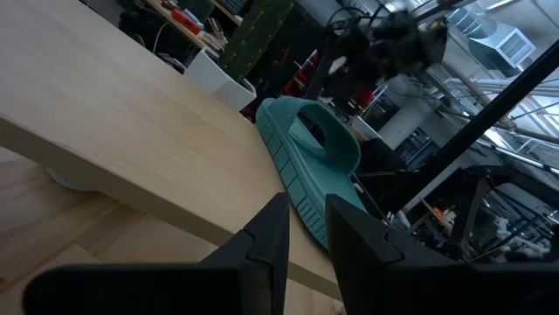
the teal slide ahead of fingertips along the gripper's pointing direction: 5.5 inches.
